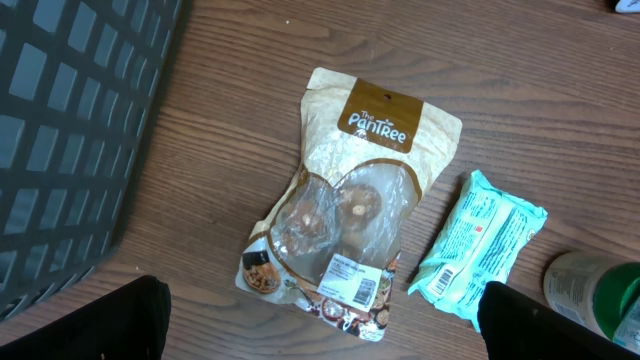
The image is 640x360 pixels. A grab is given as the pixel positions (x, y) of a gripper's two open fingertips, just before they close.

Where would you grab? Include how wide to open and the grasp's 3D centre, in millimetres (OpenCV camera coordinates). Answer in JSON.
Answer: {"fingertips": [[427, 228], [496, 280]], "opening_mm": 80, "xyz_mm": [133, 69, 305]}

